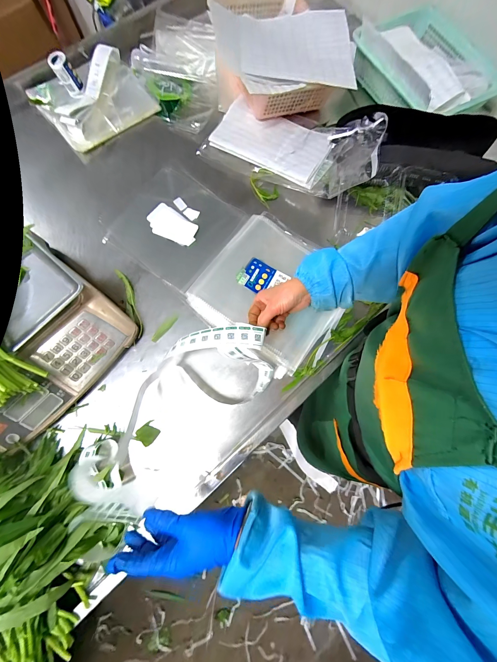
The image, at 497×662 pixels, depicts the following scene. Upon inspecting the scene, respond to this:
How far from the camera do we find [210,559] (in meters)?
0.285

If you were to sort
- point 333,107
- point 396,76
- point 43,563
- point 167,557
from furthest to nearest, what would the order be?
point 333,107, point 396,76, point 43,563, point 167,557

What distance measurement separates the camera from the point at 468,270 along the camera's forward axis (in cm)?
21.9

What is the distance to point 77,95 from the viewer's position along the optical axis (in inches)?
29.33

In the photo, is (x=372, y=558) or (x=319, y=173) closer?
(x=372, y=558)

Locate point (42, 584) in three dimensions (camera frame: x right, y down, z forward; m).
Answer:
(-0.318, 0.392, 0.391)

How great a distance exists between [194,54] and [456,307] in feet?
3.961

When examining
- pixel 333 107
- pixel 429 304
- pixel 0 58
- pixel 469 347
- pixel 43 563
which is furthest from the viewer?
pixel 0 58

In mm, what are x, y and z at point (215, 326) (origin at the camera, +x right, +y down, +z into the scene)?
(-72, -10, 559)

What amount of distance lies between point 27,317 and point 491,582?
0.661 metres

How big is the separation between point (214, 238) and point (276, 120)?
0.460 m

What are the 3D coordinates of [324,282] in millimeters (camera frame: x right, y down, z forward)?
(123, -78, 409)

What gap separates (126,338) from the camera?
1.748 feet

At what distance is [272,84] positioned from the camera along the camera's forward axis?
2.152 ft

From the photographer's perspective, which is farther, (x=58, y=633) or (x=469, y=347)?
(x=58, y=633)

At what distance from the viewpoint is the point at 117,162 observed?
708mm

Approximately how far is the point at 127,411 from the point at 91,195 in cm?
57.6

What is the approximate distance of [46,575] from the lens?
1.297 feet

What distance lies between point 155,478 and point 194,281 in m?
0.421

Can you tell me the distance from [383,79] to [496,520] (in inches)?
43.29

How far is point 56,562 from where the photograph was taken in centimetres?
40.3

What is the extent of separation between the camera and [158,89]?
0.776 m
